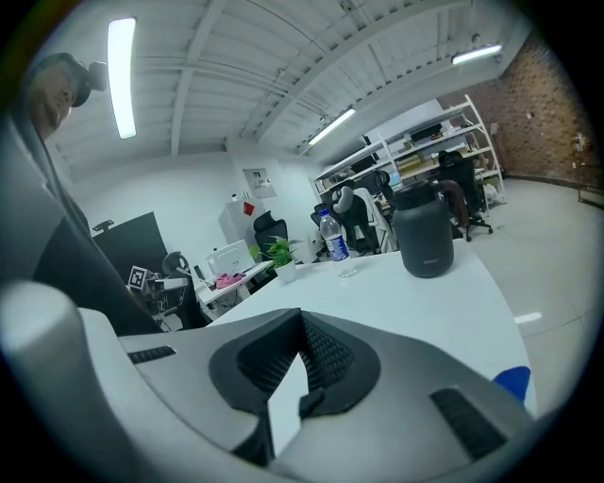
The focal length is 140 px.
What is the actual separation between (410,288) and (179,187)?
2.676 m

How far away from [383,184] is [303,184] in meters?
2.619

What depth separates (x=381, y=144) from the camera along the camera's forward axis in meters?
2.512

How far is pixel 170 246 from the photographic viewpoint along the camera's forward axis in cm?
155.3

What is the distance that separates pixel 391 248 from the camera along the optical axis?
141.7cm

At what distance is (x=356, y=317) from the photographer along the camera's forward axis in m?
0.280

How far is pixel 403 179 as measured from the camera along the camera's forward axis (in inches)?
86.96

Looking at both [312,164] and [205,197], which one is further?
[312,164]

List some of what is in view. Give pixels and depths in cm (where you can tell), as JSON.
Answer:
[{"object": "water bottle", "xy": [331, 244]}, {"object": "pink cloth", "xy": [225, 280], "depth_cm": 95.3}, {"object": "potted plant", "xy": [281, 254], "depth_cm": 61.4}, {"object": "dark jug", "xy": [430, 236], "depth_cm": 24.8}, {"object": "white table", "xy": [424, 303], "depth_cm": 21.8}]

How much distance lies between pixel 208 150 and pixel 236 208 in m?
1.516

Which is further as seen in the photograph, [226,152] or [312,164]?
[312,164]

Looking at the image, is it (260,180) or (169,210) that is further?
(260,180)

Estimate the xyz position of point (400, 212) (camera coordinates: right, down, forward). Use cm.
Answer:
(24.2, -6.0, 29.9)

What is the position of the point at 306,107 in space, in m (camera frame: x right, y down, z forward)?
(0.122, -2.511, 2.169)

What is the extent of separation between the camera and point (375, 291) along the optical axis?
0.332 m

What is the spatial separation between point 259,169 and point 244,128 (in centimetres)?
82.7

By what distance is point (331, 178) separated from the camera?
369.5 cm

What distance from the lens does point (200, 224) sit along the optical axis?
187.2 cm
